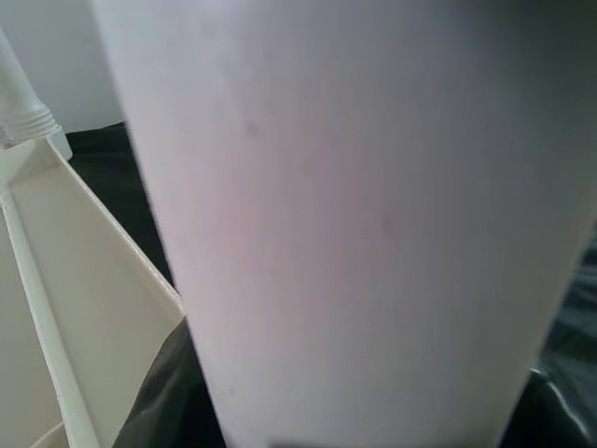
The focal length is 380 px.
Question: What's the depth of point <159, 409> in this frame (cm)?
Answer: 5.8

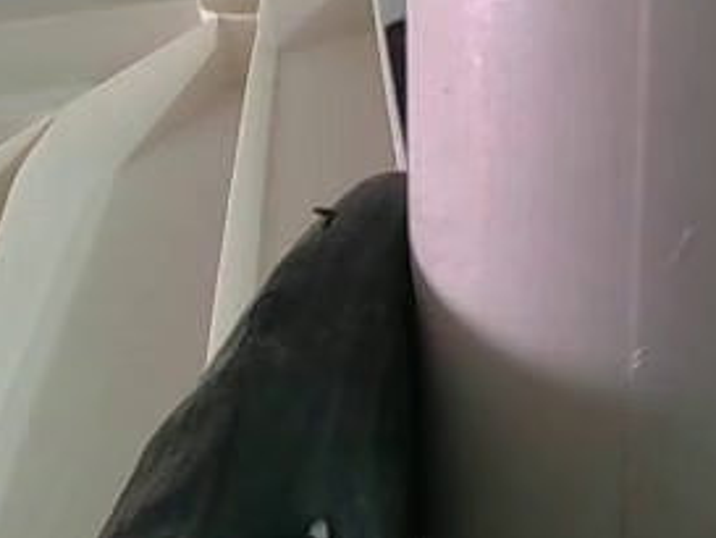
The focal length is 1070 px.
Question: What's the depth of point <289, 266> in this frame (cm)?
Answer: 7.5

